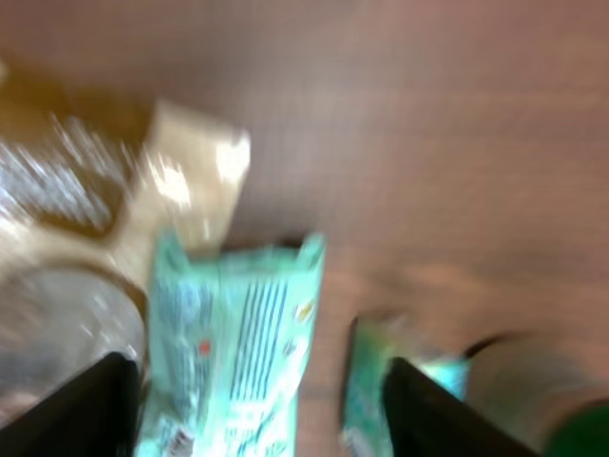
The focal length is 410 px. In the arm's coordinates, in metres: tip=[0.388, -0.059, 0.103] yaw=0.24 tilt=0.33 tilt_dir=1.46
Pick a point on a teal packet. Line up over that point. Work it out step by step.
Teal packet: at (232, 302)
Spot straight below the gripper: (233, 285)
Error right in the image ≈ 0.000 m
Error up in the image ≈ -0.008 m
Image right, in the arm's axes = (cos(yaw), sin(yaw)) = (cos(0.24), sin(0.24)) = (0.971, 0.238)
Image up, in the arm's axes = (-sin(yaw), cos(yaw)) = (-0.238, 0.971)
Move = error right × image right + error up × image up = 0.000 × (0.971, 0.238) + (-0.008) × (-0.238, 0.971) = (0.002, -0.008) m
New position = tip + move = (0.388, -0.059) + (0.002, -0.008) = (0.390, -0.067) m
Distance to move = √(0.002² + (-0.008)²) = 0.008 m
Lined up to begin with (within 0.02 m)? 0.008 < 0.02, so yes
